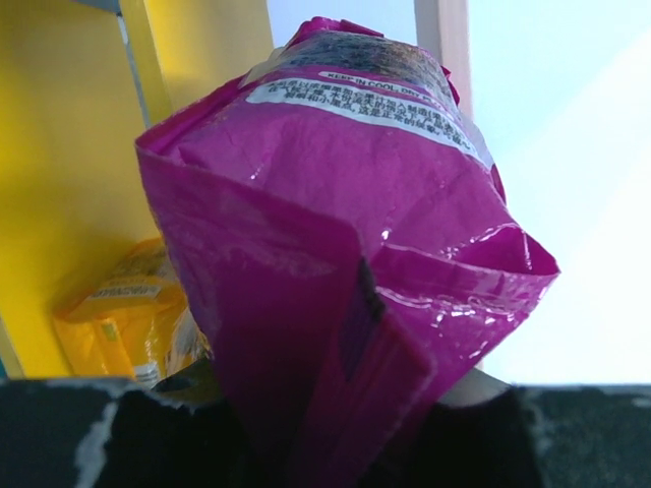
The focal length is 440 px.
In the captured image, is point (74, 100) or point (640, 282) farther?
point (640, 282)

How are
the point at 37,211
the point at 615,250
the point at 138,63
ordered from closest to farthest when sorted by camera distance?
the point at 138,63
the point at 37,211
the point at 615,250

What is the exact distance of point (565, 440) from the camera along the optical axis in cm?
3.1

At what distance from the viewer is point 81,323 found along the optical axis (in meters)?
0.267

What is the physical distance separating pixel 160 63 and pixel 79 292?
19.0 centimetres

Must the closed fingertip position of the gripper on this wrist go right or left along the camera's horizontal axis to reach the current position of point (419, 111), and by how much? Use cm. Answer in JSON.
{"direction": "right", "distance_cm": 1.8}

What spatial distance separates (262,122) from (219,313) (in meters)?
0.035

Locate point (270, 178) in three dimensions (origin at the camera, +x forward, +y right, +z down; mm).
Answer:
(73, -9, -11)

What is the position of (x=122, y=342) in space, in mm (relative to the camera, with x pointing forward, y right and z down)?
(272, -125, 60)

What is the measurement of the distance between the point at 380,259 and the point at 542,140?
0.662 meters

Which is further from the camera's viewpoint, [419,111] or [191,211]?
[419,111]

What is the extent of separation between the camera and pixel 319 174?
0.074 meters

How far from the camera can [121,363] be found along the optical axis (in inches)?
10.88

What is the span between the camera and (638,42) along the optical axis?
0.569 metres

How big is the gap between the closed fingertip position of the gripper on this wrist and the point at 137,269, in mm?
221

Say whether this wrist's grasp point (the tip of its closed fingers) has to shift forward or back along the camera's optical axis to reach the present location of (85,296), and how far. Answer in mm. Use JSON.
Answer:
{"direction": "forward", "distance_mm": 151}

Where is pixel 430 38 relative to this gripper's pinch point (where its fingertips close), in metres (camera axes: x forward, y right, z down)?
(0.028, 0.041, -0.103)

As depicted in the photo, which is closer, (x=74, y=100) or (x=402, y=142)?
(x=402, y=142)

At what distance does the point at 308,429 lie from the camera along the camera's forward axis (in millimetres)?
67

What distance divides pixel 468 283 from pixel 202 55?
0.691ft

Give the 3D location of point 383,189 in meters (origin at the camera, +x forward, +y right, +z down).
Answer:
(0.074, 0.010, -0.009)

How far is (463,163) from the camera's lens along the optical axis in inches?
3.30

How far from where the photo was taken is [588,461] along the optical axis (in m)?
0.030

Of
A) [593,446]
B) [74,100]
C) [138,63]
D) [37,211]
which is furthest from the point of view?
[74,100]

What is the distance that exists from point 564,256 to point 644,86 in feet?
0.846

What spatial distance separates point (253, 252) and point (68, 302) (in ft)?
0.918

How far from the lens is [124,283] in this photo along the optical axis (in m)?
0.303
